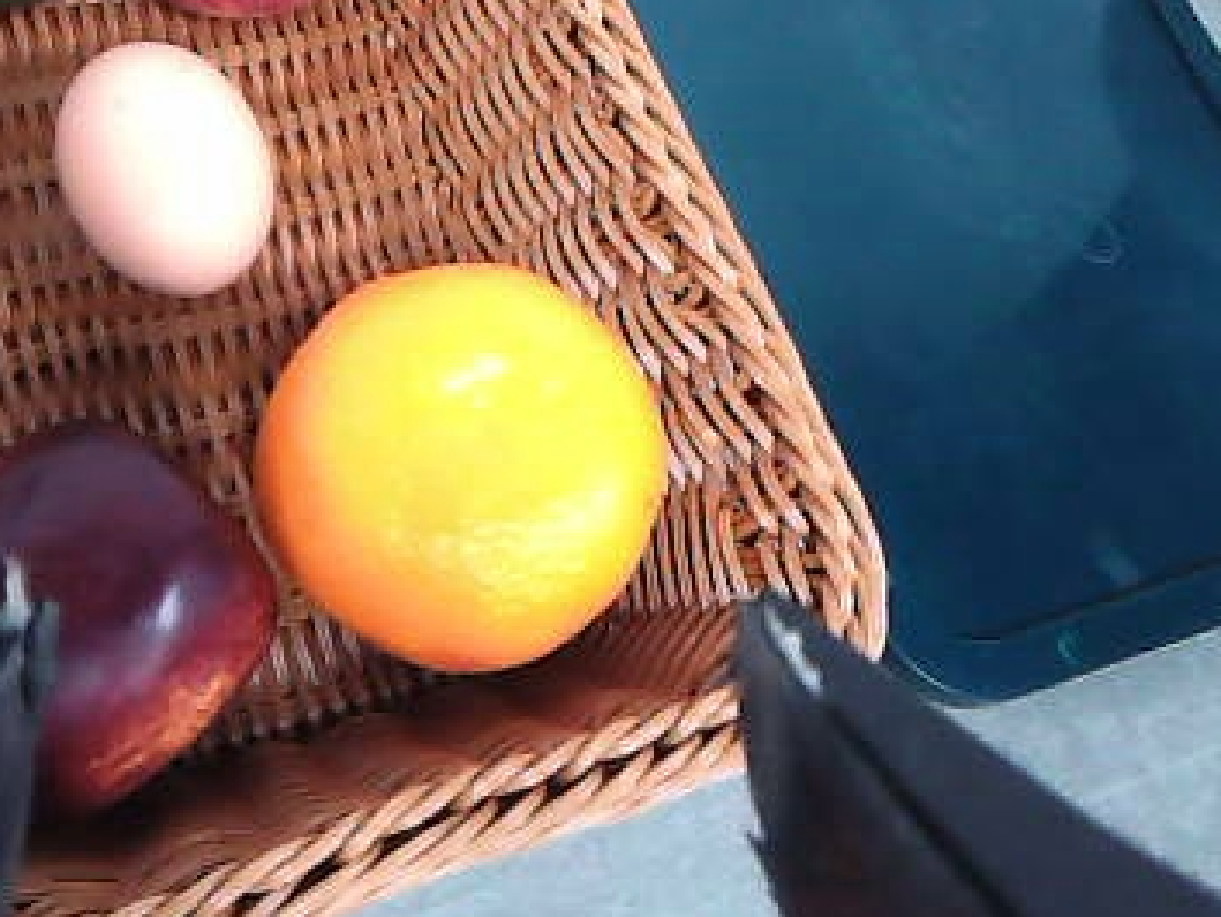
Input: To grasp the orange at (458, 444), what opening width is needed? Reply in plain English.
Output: The estimated width of the orange at (458, 444) is 7.2cm.
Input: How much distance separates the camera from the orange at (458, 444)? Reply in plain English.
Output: In camera coordinates, the orange at (458, 444) has a depth of 27.7cm.
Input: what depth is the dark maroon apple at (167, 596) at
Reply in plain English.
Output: The photo places the dark maroon apple at (167, 596) at a depth of 26.1cm.
